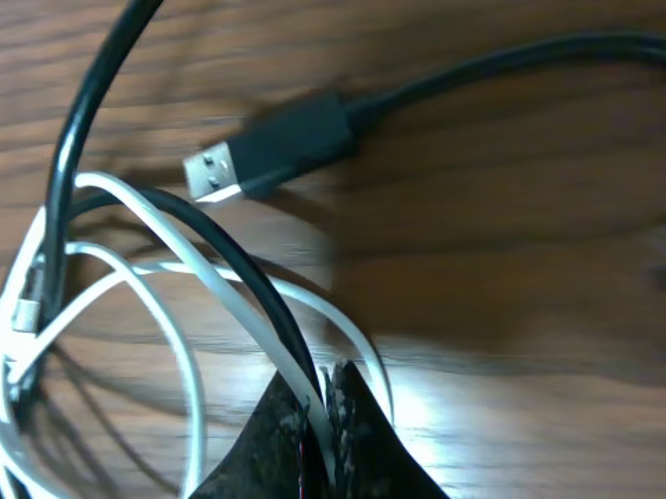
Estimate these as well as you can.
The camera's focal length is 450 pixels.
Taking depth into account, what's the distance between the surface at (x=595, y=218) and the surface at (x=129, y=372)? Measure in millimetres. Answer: About 124 millimetres
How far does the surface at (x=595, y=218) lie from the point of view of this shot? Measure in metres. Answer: About 0.097 metres
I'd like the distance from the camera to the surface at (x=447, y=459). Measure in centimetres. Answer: About 11.3 centimetres
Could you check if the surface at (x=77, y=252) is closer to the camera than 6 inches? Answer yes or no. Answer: Yes
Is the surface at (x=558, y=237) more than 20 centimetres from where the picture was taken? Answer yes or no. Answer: No
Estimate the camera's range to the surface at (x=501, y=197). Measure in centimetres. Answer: About 10.0 centimetres
